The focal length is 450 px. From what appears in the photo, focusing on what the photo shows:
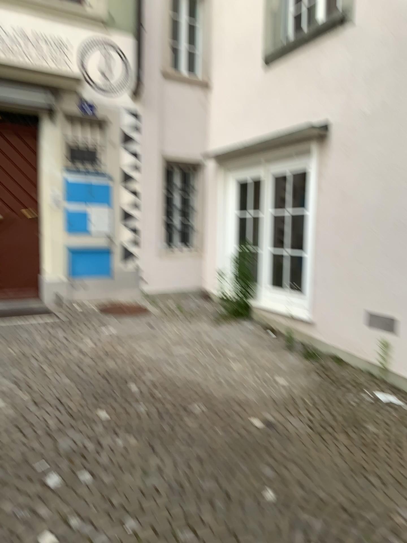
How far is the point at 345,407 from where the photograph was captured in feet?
11.5

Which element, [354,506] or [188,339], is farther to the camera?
[188,339]

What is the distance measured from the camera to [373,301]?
13.6ft

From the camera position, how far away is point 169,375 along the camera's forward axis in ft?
12.7

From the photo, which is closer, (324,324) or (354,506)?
(354,506)

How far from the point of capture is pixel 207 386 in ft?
12.2

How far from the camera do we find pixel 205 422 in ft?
10.3

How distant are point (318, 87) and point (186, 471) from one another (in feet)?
13.1

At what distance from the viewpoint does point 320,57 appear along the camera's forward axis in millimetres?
4762

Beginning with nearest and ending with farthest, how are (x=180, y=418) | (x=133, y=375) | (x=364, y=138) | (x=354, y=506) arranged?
(x=354, y=506)
(x=180, y=418)
(x=133, y=375)
(x=364, y=138)

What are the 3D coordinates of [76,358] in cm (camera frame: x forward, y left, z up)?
(410, 116, -80)

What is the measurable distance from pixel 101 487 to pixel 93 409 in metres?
0.86

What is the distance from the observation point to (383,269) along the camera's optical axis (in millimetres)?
4027

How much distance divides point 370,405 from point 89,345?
262 centimetres

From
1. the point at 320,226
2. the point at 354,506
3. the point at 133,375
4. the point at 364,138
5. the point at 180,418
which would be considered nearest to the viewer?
the point at 354,506

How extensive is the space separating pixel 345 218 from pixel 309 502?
281 cm

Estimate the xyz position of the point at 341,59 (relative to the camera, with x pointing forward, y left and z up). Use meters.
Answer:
(4.45, -1.34, 2.06)

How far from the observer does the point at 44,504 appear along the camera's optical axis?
2256 millimetres

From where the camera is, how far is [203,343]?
4.73m

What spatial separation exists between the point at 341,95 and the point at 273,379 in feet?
9.20

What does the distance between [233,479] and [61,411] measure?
1319 millimetres

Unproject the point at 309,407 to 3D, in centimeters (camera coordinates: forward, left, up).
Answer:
(347, -80, -105)

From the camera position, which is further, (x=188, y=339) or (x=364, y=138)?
(x=188, y=339)
